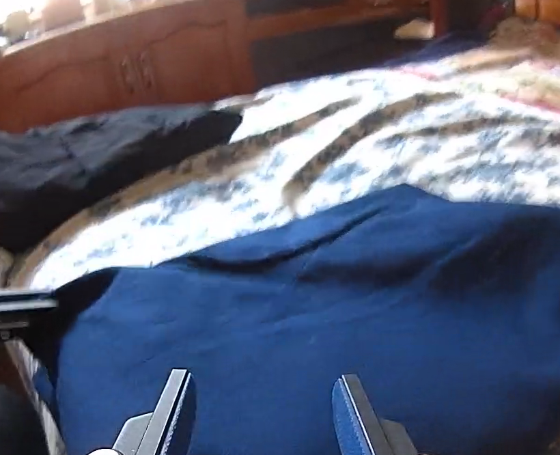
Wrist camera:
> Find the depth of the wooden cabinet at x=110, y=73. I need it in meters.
1.010 meters
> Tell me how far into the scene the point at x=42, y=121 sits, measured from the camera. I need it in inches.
36.6 inches
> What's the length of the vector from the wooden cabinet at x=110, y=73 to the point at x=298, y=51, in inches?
29.0 inches
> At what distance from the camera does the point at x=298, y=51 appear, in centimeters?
147.9 centimeters
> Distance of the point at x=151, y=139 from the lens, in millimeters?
494 millimeters
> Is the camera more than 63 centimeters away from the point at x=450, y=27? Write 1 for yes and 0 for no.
1
